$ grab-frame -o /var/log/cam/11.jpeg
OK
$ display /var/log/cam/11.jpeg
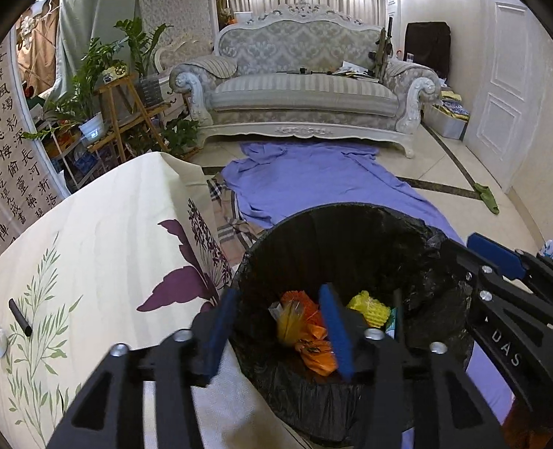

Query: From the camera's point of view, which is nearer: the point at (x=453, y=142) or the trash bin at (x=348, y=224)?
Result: The trash bin at (x=348, y=224)
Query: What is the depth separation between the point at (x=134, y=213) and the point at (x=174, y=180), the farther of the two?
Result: Around 0.046 metres
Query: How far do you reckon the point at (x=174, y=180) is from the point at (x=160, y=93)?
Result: Around 1.248 metres
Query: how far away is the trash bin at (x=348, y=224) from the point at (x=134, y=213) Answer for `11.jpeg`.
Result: Around 0.253 metres
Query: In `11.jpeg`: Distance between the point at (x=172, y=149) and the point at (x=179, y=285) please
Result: Around 1.405 metres
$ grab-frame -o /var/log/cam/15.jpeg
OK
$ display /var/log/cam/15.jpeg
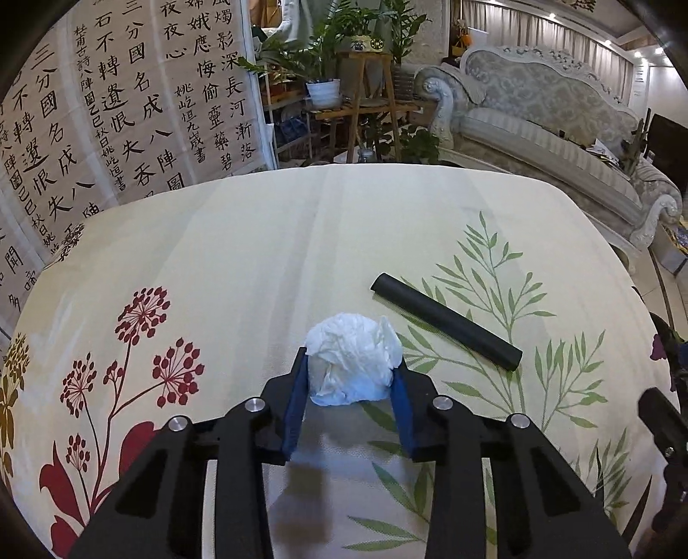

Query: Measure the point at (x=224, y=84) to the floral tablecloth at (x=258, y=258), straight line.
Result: Around 0.891 metres
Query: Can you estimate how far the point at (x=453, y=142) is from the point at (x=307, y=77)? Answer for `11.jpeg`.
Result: Around 1.754 metres
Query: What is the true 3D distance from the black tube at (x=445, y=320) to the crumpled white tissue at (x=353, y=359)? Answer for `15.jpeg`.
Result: Around 0.063 metres
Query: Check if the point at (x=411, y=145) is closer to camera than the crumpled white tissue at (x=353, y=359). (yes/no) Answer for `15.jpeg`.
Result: No
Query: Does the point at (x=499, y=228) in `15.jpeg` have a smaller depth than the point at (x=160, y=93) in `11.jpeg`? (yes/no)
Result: Yes
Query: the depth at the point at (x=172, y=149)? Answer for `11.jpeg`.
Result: Around 1.291 metres
